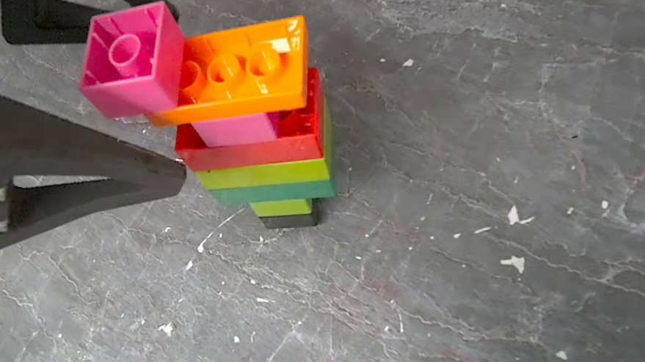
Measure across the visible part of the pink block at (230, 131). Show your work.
Physical size ≈ 3.2 cm
Edges: (200, 136), (275, 125)
Apparent size = √((275 − 200)² + (136 − 125)²) = 76 px
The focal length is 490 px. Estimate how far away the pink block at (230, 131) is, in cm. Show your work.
Depth = focal length × physical size ÷ apparent size = 490 × 3.2 ÷ 76 = 20.6 cm
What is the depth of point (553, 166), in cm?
26.8
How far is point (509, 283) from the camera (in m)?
0.257
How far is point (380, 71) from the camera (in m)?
0.318
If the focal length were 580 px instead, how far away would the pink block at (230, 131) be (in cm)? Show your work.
Depth = focal length × physical size ÷ apparent size = 580 × 3.2 ÷ 76 = 24.4 cm
